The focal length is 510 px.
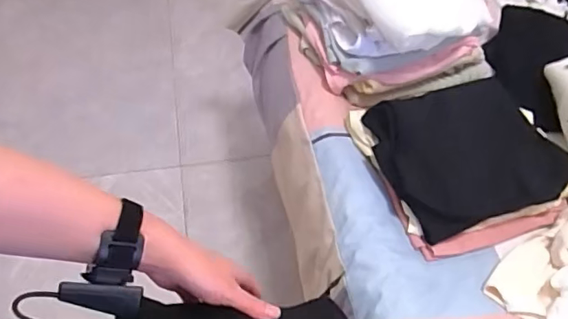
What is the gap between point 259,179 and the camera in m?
1.347

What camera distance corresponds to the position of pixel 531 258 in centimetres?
68.0

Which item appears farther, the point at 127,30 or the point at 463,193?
the point at 127,30

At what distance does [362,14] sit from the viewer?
753 millimetres

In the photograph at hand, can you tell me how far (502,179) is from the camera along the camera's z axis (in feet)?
2.286

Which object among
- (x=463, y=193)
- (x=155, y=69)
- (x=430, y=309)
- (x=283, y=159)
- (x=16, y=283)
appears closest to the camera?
(x=430, y=309)

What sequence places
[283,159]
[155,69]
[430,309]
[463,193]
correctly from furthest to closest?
[155,69]
[283,159]
[463,193]
[430,309]

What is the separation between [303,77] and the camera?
85.1 cm

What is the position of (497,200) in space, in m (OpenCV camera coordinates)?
(0.290, 0.056, 0.680)

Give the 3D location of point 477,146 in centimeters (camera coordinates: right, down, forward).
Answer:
(28.2, -1.8, 73.4)

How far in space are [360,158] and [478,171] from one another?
0.165 metres

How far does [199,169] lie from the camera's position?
120.6 cm

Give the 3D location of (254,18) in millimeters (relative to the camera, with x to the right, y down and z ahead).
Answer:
(-54, -267, 1004)

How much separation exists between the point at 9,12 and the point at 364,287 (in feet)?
5.076

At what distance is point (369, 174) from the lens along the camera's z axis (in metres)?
0.735

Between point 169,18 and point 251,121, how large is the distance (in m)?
0.489

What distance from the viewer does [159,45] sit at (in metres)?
1.547

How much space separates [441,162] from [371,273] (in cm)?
19.7

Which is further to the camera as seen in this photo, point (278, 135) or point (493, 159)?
point (278, 135)

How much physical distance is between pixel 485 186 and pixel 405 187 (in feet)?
0.368

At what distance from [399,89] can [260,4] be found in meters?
0.332

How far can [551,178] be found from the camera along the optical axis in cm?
68.8

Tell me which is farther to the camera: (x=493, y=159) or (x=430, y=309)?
(x=493, y=159)
